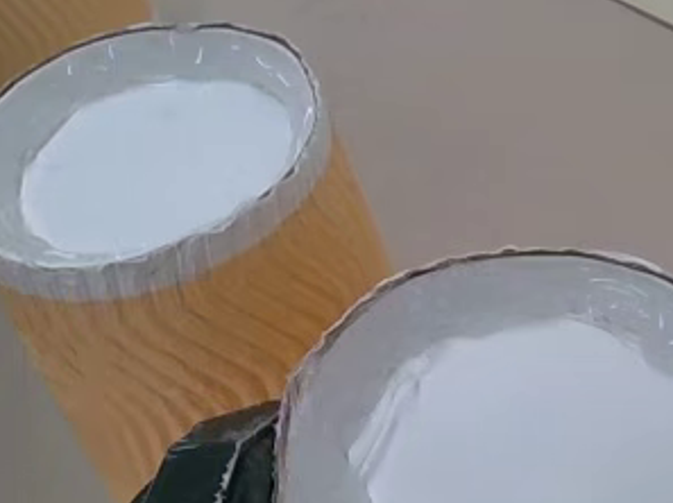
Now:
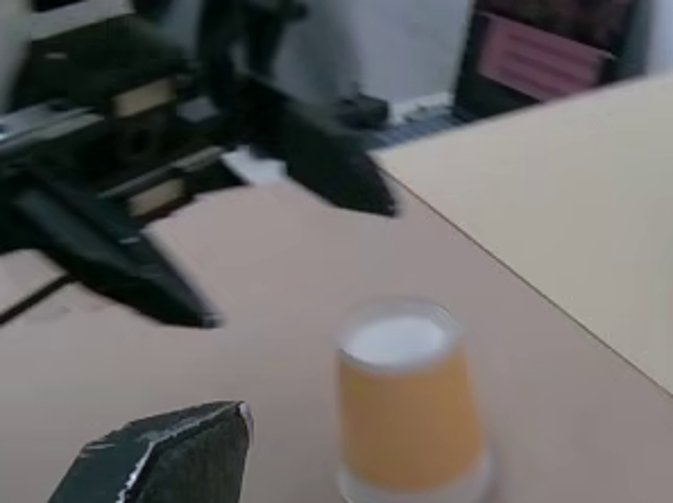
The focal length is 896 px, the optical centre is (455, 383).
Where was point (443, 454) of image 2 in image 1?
[78, 31]
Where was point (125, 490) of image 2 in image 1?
on the gripper
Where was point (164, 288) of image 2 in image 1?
out of view
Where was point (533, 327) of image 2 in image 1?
out of view
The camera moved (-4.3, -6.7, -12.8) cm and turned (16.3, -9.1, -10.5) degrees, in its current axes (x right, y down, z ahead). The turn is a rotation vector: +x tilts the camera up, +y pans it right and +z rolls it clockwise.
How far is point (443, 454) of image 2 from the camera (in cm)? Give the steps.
Same point in image 1: (78, 31)
Lens distortion: small
Corrected for the turn = (78, 31) rotated by (-16.3, 9.1, 10.5) degrees = (296, 268)
Shift in y = 268 - 454 = -186 px
Pixels from centre = 268 - 383 = -115 px
Depth = (focal length · move down - pixels from centre · move ahead) / shift = (896 · (-6.7) - (-115) · (-12.8)) / (-186) = (-6003.2 - 1472) / (-186) = -7475.2 / (-186) = 40.2 cm
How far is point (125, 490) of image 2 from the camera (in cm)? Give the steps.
Same point in image 1: it moves with the camera, so can't triangulate
Depth by eye ≈ 7.0 cm
